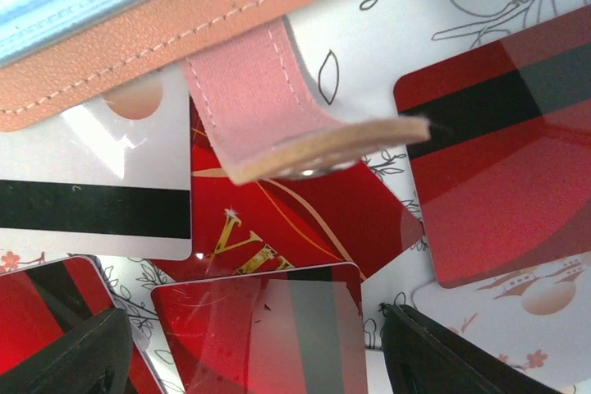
Q1. If the robot shifts sideways to the camera's right, does it go toward or away from the red black-striped card at (506, 164)? Format: JSON
A1. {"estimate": "toward"}

Q2. If the gripper moved left, as seen from its wrist camera, would that carry it toward the red black-striped card at (506, 164)? Format: JSON
A2. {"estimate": "no"}

Q3. To blur out the part of the tan cover at (20, 93) for privacy, which half of the image can stay sharp, right or left? Format: JSON
A3. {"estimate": "right"}

